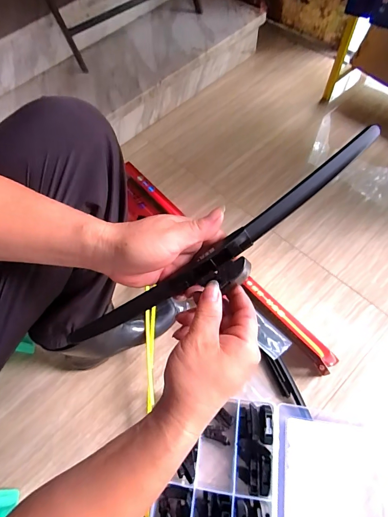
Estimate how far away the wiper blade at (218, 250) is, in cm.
32.4
